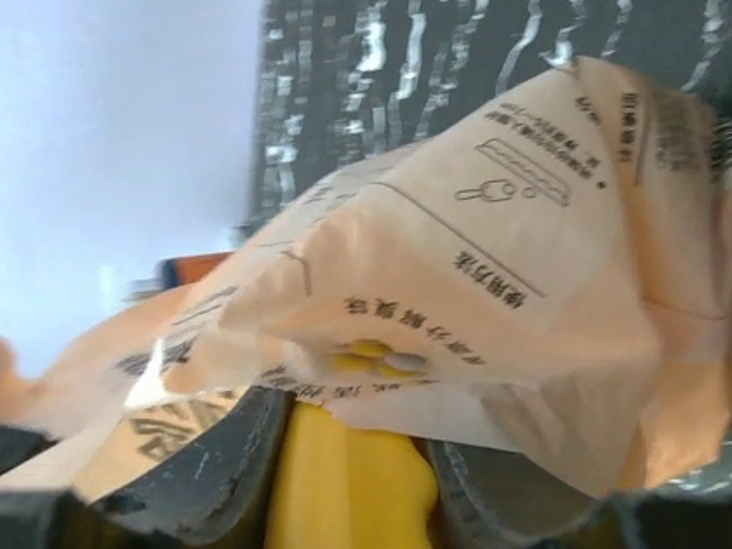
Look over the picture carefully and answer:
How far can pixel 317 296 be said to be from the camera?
127 millimetres

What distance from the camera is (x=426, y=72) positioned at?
1.314ft

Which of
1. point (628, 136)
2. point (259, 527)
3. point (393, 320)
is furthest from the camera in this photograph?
point (628, 136)

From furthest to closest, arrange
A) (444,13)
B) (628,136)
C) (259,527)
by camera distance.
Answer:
(444,13) → (628,136) → (259,527)

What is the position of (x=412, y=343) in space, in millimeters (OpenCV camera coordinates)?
(9, 13, 128)

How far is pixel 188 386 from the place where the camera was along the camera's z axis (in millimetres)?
131

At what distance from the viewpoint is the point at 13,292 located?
2.542ft

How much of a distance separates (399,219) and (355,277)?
0.015 metres

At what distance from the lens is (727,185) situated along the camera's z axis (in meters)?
0.182

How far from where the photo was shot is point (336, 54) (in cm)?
51.6

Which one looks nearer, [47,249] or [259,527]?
[259,527]

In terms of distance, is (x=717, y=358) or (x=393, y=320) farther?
(x=717, y=358)

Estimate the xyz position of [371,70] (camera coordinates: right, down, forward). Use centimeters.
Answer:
(0.4, -13.9, 46.7)

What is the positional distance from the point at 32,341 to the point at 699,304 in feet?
2.696

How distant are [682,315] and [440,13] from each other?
25.8 cm

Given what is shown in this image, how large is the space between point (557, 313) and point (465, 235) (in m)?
0.024

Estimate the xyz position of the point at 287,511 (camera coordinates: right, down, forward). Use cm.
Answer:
(-1.0, 3.0, 8.5)

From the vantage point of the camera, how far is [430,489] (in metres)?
0.088

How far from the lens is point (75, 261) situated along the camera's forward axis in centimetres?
78.3

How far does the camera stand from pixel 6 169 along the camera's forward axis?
0.687 metres

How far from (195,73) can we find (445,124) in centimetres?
39.7

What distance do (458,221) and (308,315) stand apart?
35 mm

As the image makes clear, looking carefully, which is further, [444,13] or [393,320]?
[444,13]
